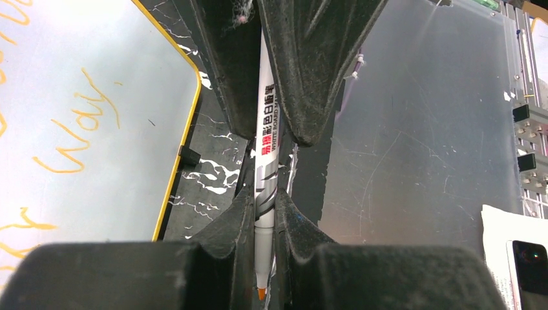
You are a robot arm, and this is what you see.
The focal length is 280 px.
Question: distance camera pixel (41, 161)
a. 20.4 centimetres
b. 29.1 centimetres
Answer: a

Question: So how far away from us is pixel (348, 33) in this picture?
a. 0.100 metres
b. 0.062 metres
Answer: a

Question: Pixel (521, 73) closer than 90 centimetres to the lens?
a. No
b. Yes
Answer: b

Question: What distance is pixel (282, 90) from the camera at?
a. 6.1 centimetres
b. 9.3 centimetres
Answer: b

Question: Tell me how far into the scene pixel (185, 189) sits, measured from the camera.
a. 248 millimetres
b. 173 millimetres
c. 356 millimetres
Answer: c

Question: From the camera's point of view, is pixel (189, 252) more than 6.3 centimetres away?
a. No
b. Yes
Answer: a

